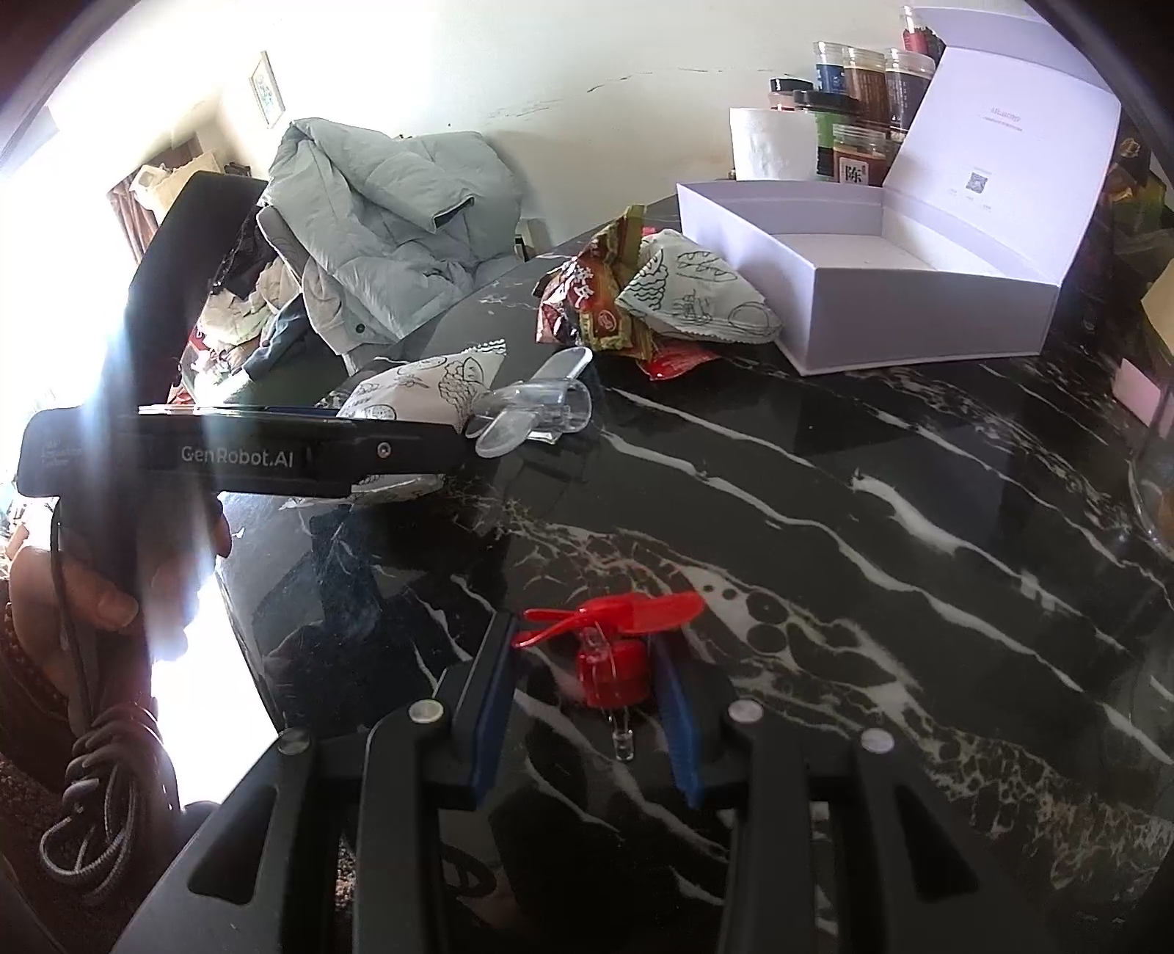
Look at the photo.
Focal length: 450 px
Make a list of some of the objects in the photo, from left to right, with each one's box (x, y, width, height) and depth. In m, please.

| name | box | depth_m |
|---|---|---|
| gray puffer jacket | [266, 119, 254, 235] | 0.677 |
| white snack packet | [616, 230, 166, 113] | 0.197 |

